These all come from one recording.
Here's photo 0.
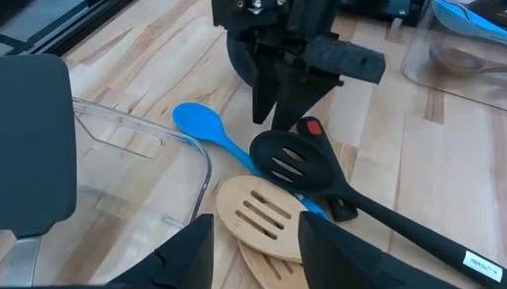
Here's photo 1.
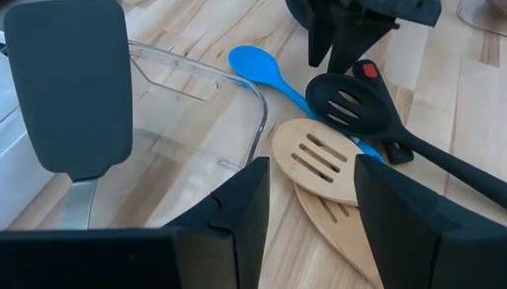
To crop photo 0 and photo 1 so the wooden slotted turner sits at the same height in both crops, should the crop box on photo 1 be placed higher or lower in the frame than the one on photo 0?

Higher.

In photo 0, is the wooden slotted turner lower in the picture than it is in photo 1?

Yes.

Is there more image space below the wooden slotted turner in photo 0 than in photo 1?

No.

